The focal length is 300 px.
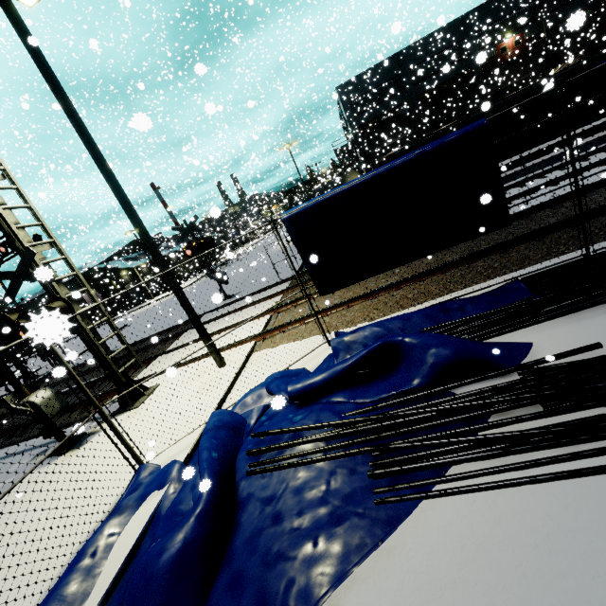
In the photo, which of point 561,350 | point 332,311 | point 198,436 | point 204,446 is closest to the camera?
point 561,350

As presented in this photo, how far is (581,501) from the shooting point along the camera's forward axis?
2562mm

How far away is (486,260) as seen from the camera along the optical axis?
7.36 m

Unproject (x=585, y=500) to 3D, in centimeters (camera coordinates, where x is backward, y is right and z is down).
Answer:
(-256, 238, 167)

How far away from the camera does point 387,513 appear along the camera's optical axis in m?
3.13

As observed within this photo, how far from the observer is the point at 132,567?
153 inches

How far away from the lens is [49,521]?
537 cm

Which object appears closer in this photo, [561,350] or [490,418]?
[490,418]

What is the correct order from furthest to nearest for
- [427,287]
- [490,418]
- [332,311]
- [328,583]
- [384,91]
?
[384,91]
[332,311]
[427,287]
[490,418]
[328,583]

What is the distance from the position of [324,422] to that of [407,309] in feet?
12.8

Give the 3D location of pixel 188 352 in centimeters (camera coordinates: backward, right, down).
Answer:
(-1132, -426, 186)

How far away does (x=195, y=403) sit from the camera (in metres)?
7.11

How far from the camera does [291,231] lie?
622cm

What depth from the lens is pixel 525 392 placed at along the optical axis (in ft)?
11.7

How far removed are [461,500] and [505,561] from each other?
1.85 feet

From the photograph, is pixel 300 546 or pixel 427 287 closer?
pixel 300 546

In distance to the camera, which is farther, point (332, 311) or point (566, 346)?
point (332, 311)

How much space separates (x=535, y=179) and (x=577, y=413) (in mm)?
13037

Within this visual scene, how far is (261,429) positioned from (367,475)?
2.29m

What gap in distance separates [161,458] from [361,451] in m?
3.94

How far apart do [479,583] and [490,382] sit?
7.86 feet

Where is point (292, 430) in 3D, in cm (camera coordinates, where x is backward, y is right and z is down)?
(-455, -16, 191)

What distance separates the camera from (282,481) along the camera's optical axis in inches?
159
